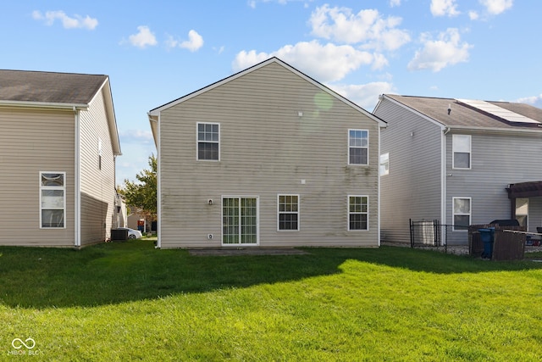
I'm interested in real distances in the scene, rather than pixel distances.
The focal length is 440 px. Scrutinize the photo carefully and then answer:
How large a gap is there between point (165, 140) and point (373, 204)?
8.54m

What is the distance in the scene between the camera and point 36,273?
35.4ft

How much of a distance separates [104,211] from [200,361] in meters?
17.5

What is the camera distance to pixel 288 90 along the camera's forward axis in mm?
17203

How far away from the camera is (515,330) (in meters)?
6.95

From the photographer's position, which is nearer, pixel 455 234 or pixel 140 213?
pixel 455 234

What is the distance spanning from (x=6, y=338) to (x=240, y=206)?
35.6 ft

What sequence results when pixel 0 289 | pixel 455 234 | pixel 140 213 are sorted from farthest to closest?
pixel 140 213, pixel 455 234, pixel 0 289

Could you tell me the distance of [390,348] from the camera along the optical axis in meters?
6.11

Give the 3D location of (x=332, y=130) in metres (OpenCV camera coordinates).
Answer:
(2.45, -2.03, 17.45)

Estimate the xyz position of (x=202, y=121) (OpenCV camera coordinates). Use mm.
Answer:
(-2557, -2224, 16406)

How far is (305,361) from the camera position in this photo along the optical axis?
560 cm

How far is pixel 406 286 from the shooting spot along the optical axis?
967 centimetres

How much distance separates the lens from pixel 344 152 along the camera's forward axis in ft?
57.4

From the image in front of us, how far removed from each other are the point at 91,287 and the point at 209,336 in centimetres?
409

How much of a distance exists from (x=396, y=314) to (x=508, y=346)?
72.1 inches

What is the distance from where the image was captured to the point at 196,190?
639 inches

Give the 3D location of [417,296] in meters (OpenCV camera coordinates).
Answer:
(2.97, 2.33, 8.85)

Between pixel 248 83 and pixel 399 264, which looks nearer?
pixel 399 264

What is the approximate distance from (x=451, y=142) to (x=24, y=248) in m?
17.4

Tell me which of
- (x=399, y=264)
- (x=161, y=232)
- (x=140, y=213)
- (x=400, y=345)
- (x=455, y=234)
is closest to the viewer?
(x=400, y=345)

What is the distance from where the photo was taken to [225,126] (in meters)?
16.5
